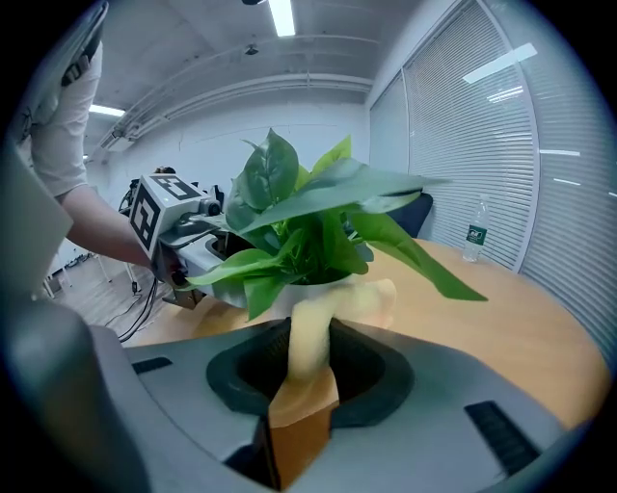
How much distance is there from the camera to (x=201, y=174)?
2.401 m

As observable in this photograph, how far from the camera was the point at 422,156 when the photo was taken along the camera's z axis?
96.8cm

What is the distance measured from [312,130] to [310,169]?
28.48 inches

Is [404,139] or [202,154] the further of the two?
[202,154]

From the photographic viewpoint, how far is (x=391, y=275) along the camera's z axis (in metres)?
0.304

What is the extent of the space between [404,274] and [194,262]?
38.1 centimetres

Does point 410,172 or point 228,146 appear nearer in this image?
point 410,172

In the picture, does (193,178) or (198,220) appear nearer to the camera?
(198,220)

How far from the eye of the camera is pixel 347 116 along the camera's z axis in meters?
2.041

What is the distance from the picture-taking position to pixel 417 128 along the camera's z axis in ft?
3.084

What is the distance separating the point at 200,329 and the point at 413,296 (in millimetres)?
369

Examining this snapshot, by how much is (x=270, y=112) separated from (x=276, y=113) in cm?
11.6

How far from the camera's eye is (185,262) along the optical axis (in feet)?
0.376

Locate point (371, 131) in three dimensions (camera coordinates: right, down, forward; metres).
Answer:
(0.984, -1.890, 1.959)

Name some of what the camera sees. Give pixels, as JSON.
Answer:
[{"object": "water bottle", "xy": [472, 240]}, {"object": "pale yellow cloth", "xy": [310, 333]}]

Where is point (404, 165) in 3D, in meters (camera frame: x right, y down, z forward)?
(0.955, -0.833, 1.255)

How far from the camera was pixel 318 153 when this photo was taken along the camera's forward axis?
2275 mm

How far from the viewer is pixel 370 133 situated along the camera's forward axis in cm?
201.3
